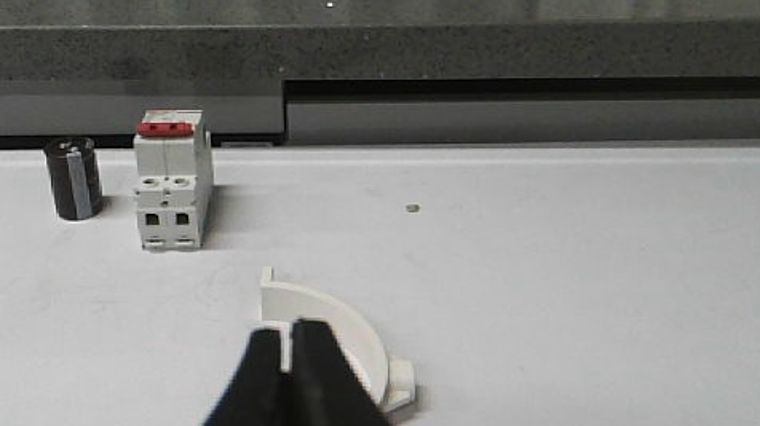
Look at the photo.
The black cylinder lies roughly 15.3 inches from the fingertips.
